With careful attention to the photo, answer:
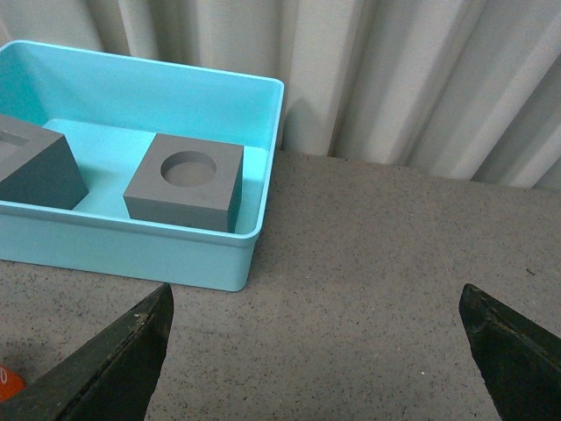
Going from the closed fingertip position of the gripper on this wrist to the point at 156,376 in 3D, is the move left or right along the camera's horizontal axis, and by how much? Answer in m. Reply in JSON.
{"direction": "left", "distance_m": 0.040}

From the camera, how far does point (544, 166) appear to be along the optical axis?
0.489 metres

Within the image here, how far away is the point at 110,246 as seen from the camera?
0.281 metres

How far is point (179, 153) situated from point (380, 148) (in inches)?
11.31

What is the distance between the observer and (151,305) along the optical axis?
8.6 centimetres

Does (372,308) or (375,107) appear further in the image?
(375,107)

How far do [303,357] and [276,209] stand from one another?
0.173 m

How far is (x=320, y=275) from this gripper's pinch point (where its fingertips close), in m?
0.261

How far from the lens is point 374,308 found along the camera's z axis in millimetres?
340

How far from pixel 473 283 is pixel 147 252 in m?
0.333

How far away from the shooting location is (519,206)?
471 mm

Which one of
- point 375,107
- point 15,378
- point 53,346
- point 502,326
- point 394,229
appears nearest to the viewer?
point 502,326

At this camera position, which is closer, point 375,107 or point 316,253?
point 316,253

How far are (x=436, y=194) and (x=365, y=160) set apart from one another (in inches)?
4.36

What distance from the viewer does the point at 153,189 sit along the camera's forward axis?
0.299 metres

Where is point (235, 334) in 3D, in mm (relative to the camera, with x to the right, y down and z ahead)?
(-40, 105, 306)

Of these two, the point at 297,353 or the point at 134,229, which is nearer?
the point at 134,229

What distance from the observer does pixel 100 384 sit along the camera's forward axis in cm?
6.6

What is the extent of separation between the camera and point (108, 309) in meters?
0.307

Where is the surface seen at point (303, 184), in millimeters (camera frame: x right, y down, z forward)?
(28, -38, 445)

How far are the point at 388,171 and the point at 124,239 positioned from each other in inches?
13.99

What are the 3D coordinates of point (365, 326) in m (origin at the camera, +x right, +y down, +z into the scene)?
(0.078, 0.105, 0.326)

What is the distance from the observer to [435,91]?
44.2 centimetres

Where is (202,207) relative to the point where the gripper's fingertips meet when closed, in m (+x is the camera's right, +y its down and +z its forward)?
(-0.074, -0.029, 0.193)

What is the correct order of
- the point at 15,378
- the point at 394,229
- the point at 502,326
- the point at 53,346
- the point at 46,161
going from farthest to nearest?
the point at 394,229
the point at 46,161
the point at 53,346
the point at 15,378
the point at 502,326

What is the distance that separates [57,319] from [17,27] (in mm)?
334

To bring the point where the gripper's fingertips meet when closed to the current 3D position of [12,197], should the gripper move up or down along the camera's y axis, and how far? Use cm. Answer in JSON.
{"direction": "up", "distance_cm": 3.7}
